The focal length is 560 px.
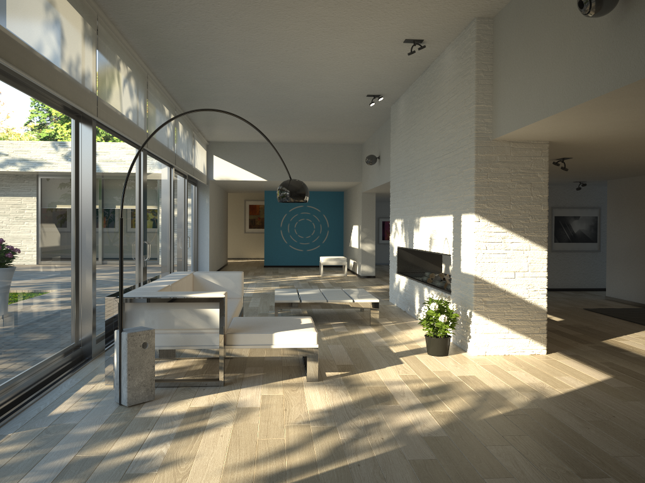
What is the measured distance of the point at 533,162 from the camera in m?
5.07

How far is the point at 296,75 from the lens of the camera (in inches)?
274

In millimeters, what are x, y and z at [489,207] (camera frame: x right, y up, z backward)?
(1505, 239, -5045)

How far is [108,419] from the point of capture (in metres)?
3.32

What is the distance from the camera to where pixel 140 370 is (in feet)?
11.8

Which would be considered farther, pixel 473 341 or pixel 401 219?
pixel 401 219

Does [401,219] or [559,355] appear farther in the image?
[401,219]

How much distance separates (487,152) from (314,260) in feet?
37.1

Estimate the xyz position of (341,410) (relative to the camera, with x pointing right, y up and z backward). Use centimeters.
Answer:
(12, -111, -352)

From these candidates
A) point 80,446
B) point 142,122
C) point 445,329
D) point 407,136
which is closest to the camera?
point 80,446

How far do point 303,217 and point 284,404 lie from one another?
1254cm

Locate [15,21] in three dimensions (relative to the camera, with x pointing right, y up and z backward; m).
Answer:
(-1.82, 1.27, -3.32)

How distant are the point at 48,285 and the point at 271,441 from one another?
2288 millimetres

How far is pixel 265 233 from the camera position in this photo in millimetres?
15979

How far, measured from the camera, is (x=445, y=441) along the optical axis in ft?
9.87

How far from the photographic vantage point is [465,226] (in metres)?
5.26

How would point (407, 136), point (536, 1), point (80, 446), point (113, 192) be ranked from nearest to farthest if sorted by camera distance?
point (80, 446) → point (536, 1) → point (113, 192) → point (407, 136)

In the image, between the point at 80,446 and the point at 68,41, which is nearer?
the point at 80,446

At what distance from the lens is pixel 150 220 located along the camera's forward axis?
7223mm

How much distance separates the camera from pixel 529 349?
5.10 m

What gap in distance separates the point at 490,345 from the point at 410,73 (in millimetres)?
3517

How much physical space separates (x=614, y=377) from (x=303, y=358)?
247 cm

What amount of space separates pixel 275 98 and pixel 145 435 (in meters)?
6.02
